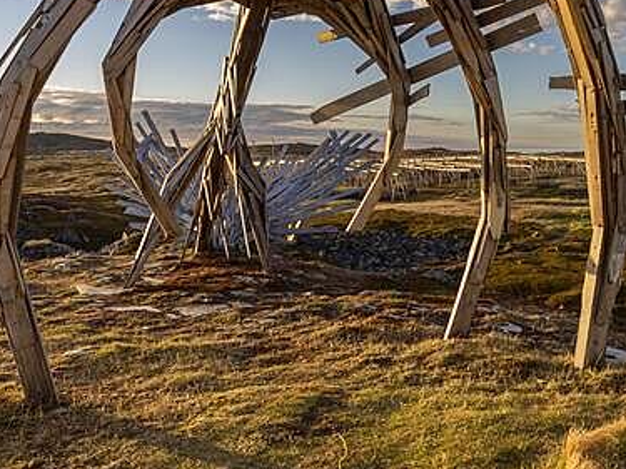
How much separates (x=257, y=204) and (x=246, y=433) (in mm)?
8966

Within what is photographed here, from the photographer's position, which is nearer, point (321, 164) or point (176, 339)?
point (176, 339)

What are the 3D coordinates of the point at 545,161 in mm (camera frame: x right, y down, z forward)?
(18359, -5684, 53358)

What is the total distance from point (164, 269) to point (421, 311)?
6.10 metres

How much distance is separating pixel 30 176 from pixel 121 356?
63.5 m

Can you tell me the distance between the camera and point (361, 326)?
10.1 m

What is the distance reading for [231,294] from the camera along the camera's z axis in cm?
1258

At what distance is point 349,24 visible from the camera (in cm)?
1330

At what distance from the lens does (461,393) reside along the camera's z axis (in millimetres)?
6993

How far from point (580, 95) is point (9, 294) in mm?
5705

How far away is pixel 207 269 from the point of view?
14.9 m

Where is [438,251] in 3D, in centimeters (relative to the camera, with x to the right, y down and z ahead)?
(357, 45, 1972)

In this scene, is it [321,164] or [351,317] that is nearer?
[351,317]

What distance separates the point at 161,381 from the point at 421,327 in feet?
11.6

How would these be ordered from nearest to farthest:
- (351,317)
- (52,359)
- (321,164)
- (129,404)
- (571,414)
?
(571,414), (129,404), (52,359), (351,317), (321,164)

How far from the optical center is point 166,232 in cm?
1255

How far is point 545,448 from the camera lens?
18.0 feet

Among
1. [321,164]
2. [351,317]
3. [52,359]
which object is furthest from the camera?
[321,164]

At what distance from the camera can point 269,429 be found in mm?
6495

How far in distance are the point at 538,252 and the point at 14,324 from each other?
14.0 m

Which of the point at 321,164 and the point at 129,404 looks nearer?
the point at 129,404

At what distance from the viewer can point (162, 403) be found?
743 centimetres

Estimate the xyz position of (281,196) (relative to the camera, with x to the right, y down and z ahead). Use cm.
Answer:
(-58, -93, 1662)
